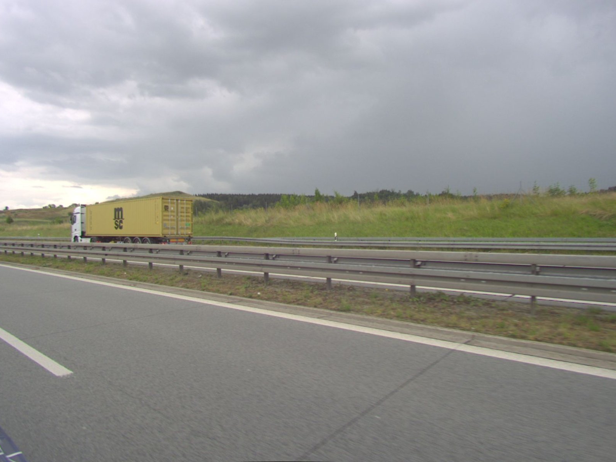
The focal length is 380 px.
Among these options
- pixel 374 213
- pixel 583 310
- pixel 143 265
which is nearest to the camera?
pixel 583 310

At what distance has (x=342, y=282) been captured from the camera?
961 centimetres

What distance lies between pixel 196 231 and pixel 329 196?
17.6 m

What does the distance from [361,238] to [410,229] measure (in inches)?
136

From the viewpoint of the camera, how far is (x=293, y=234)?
32223 mm

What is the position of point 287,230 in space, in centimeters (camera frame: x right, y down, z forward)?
(-180, -8, 3284)

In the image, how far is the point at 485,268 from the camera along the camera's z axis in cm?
707

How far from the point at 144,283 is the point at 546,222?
2069cm

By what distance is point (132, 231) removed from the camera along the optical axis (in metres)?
27.0

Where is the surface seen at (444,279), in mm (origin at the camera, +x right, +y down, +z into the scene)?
(2389, 828, 6880)

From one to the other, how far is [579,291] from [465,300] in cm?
178

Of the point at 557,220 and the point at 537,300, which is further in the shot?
the point at 557,220

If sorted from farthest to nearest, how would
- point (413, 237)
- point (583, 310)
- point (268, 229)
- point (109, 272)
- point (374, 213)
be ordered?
1. point (268, 229)
2. point (374, 213)
3. point (413, 237)
4. point (109, 272)
5. point (583, 310)

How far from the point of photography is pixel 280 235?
108 ft

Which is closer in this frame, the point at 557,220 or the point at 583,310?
the point at 583,310

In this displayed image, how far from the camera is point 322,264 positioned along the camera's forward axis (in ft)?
27.9

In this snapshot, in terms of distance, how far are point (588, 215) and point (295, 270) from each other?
19042 millimetres

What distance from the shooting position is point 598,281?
5565 millimetres

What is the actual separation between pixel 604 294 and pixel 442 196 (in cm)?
2324

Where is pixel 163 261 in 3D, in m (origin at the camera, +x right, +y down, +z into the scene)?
(-4.81, 1.00, 12.51)

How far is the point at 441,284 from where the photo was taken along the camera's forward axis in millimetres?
6886

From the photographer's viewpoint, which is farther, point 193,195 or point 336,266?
point 193,195

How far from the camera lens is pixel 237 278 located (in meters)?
10.8
